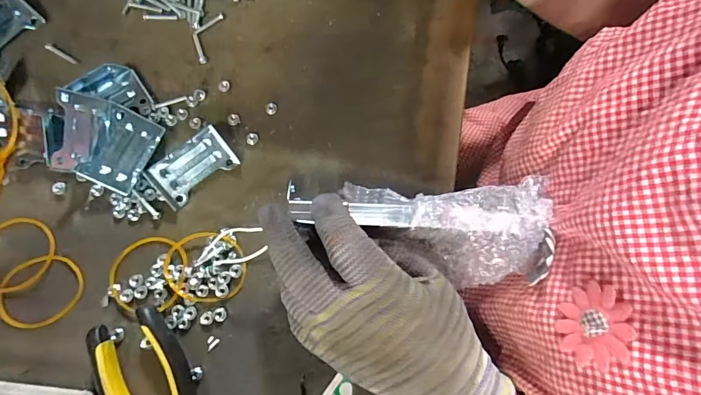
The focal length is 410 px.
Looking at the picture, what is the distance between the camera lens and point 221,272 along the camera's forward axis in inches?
11.48

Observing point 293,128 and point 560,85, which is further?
point 293,128

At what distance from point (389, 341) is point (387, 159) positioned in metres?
0.144

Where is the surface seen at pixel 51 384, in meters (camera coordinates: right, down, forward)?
(-0.200, 0.125, 0.275)

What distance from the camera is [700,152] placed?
160 millimetres

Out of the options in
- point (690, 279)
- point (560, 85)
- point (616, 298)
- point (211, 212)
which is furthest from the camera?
point (211, 212)

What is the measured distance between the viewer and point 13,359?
27.7cm

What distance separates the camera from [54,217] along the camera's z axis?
303 millimetres

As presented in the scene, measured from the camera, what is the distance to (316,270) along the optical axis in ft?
0.713

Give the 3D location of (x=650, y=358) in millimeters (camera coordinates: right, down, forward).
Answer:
(126, 67, 172)

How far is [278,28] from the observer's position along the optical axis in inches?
13.39

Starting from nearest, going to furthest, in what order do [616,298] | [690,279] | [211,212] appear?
[690,279], [616,298], [211,212]

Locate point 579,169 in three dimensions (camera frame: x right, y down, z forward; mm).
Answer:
(130, -16, 234)

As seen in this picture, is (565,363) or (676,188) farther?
(565,363)

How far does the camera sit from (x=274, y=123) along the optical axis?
1.061 ft

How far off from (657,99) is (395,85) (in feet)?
0.580

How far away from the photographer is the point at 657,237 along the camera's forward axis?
172mm

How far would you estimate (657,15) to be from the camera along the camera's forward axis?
0.222m

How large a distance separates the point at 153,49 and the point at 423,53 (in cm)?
22.0

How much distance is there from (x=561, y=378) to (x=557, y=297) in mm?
40

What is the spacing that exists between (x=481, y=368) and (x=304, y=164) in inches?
7.13

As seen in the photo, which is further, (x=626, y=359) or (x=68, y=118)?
(x=68, y=118)

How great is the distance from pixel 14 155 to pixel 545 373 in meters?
0.389
